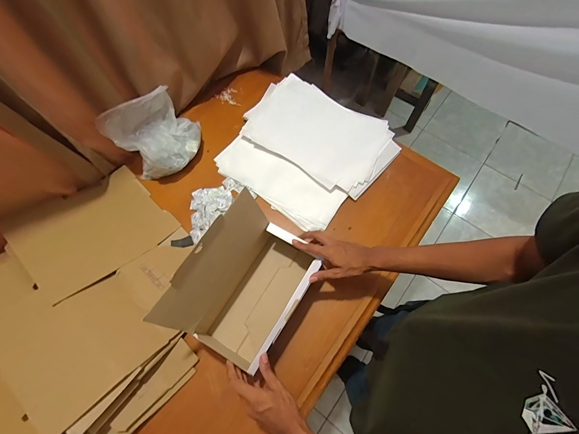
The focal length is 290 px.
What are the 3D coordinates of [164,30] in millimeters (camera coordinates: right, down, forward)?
(-298, -444, 681)

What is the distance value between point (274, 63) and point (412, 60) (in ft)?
1.533

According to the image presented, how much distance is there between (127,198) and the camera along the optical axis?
0.783m

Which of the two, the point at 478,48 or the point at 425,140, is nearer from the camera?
the point at 478,48

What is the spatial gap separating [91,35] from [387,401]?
31.98 inches

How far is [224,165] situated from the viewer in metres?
0.818

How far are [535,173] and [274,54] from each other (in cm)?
174.7

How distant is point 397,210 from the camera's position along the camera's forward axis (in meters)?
0.762

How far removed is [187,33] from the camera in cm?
72.0

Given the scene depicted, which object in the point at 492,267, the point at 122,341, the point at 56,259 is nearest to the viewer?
the point at 492,267

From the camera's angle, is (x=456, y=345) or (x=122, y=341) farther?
(x=122, y=341)

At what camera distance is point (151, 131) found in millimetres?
758

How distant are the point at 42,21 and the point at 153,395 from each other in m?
0.732

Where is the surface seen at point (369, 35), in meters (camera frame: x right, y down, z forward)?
(0.279, -0.631, 0.995)

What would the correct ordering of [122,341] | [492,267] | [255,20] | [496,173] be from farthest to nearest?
[496,173] → [255,20] → [122,341] → [492,267]

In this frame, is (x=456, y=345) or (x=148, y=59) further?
(x=148, y=59)

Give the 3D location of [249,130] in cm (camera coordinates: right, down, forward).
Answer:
(-11.4, -25.0, 82.4)

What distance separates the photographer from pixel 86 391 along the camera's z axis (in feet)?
1.747

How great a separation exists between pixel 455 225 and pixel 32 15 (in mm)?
1778

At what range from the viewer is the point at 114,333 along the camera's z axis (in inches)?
23.71

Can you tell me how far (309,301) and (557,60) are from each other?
897 millimetres

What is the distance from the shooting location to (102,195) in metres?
0.782

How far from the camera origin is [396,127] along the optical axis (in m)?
1.849
